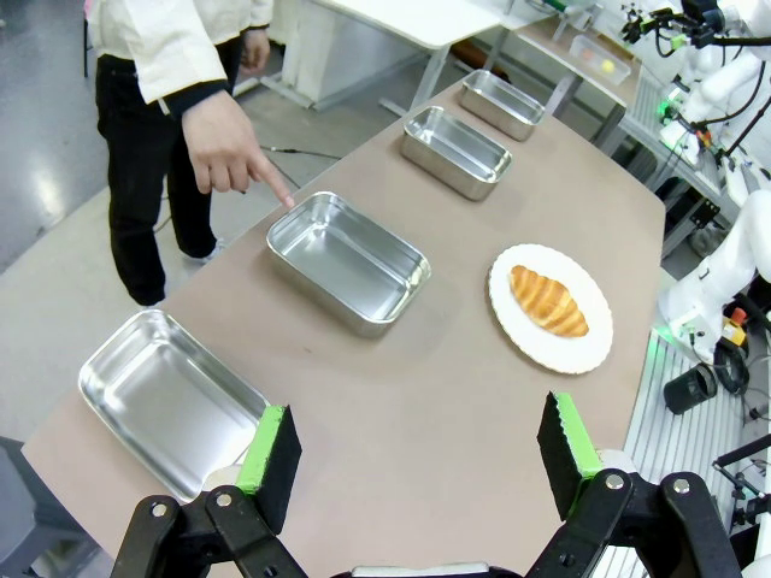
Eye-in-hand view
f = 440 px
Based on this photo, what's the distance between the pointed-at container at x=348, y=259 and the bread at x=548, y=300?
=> Close to 28.7 centimeters.
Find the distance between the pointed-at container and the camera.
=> It's 57.7 centimeters away.
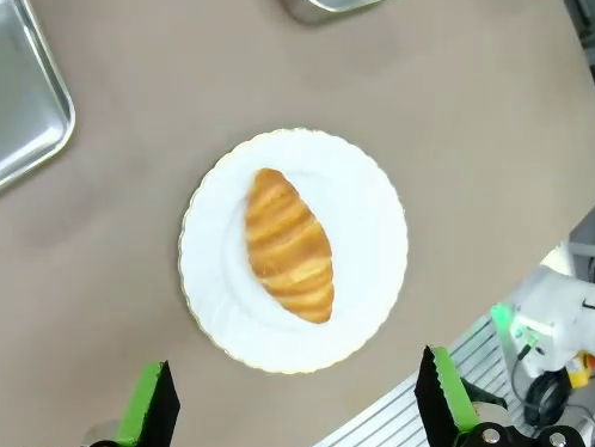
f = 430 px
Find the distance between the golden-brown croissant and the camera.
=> It's 36.0 centimeters away.
